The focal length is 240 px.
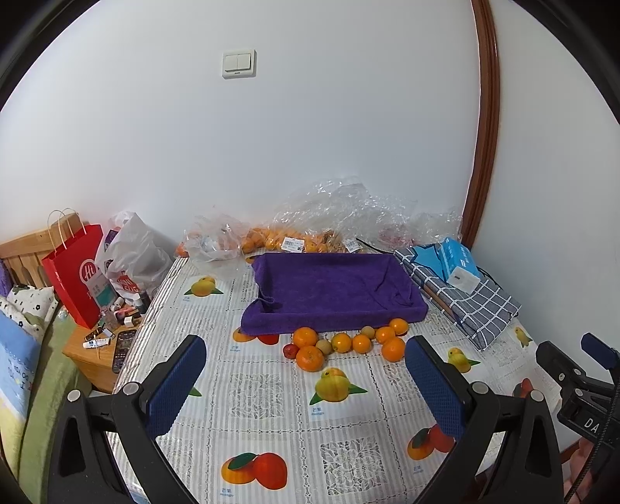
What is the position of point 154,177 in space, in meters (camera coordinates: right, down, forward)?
(-0.458, -0.276, 0.576)

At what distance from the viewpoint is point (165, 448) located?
20.8cm

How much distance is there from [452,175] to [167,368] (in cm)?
88.6

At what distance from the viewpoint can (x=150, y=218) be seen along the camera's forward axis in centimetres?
64.2

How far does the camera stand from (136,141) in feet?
1.642

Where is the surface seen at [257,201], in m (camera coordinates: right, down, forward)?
(-0.141, -0.194, 0.664)

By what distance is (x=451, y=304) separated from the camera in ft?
1.430

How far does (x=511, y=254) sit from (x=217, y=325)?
85.6cm

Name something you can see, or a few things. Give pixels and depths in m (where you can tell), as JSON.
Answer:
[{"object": "tabletop", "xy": [271, 411], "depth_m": 0.285}, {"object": "purple towel-lined tray", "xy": [329, 291], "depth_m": 0.508}, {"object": "red paper bag", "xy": [76, 271]}]

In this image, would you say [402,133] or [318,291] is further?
[402,133]

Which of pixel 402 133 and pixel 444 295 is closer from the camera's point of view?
pixel 444 295

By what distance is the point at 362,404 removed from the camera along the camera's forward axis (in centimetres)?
29.9

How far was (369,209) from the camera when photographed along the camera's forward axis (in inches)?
26.52

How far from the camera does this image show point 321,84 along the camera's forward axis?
0.496 m

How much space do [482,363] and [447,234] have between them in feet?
1.706

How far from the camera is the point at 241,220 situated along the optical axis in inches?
27.01

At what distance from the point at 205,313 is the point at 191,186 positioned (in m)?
0.397

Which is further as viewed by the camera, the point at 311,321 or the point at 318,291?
the point at 318,291
